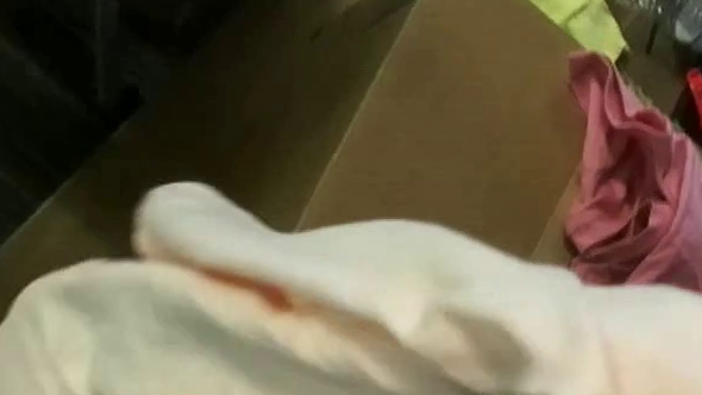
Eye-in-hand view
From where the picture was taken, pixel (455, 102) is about 21.6 inches away.
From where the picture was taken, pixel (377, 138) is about 20.7 inches away.
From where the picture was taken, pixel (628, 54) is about 36.6 inches away.
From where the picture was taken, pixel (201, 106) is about 29.9 inches away.
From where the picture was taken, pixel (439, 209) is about 21.3 inches away.
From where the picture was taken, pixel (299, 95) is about 31.2 inches away.
